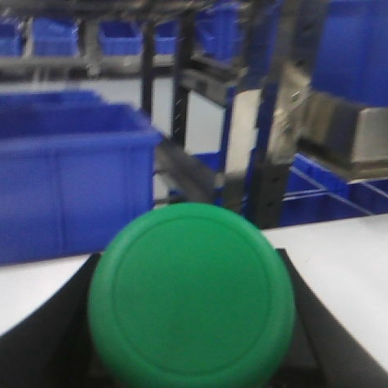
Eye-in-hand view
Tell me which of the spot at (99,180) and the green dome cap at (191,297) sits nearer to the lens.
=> The nearer one is the green dome cap at (191,297).
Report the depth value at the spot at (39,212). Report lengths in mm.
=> 546 mm from the camera.
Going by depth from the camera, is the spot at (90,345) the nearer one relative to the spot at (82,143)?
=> yep
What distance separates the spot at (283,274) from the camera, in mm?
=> Roughly 83 mm from the viewpoint.
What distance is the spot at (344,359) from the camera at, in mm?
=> Close to 76 mm.
